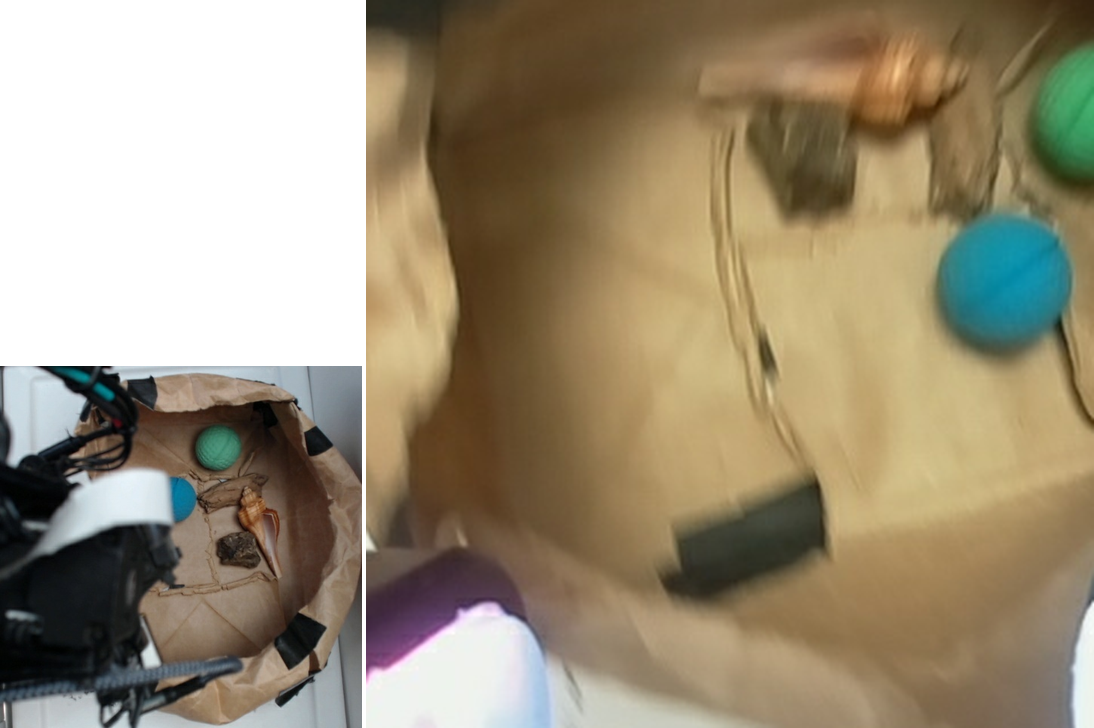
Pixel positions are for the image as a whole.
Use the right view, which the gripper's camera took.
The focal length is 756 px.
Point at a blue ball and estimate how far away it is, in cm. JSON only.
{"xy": [1003, 281], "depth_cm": 21.3}
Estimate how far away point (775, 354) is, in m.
0.240
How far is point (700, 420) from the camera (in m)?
0.236
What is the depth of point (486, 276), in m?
0.241
